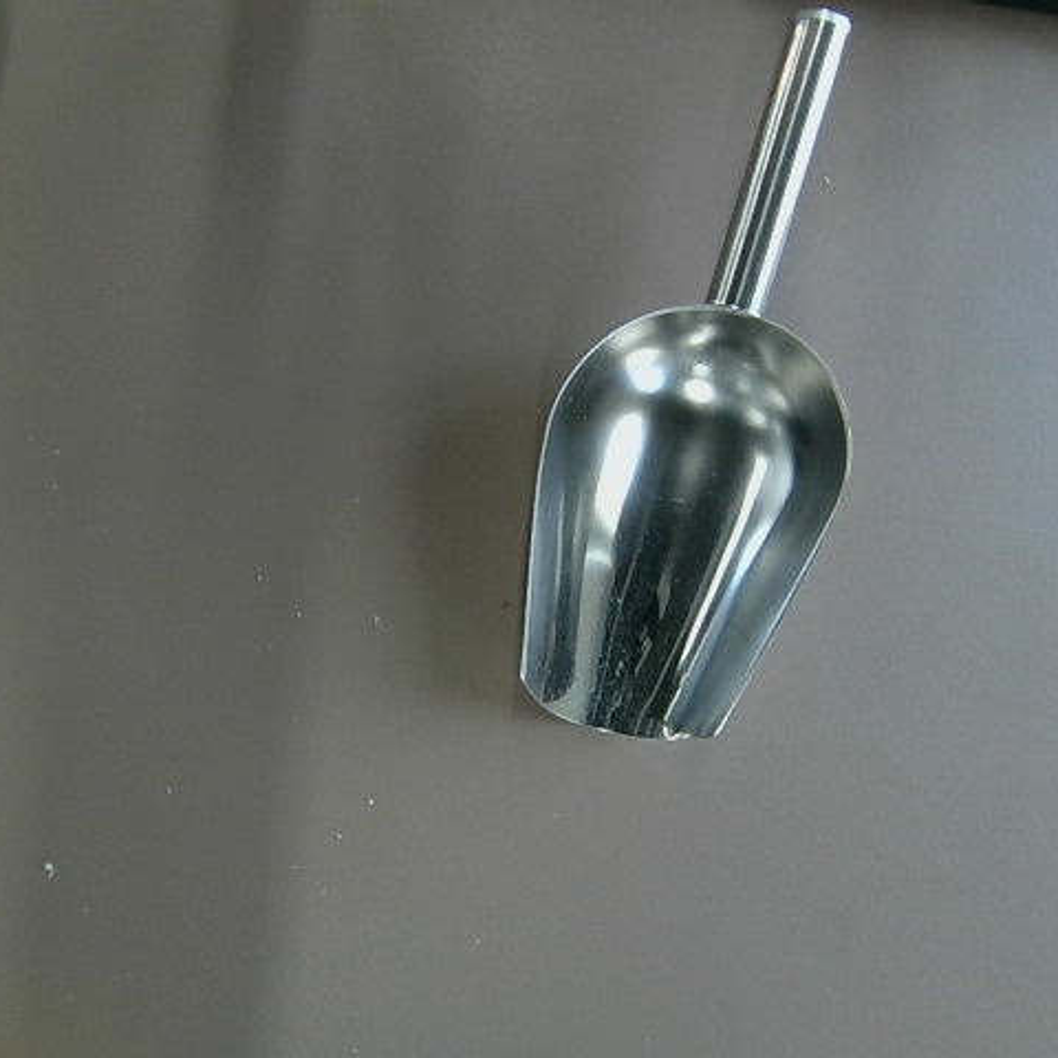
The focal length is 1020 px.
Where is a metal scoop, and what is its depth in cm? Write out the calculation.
Pixel: (693, 468)
Edge pixels: (622, 326), (847, 439)
Size in pixels = sqrt((847 - 622)**2 + (439 - 326)**2) = 252 px
True size ~ 7.9 cm
Depth = focal length * true size / size in pixels = 1020 * 7.9 / 252 = 32.0 cm
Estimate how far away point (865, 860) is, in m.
0.361
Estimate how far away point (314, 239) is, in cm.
35.9
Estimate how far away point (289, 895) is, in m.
0.356
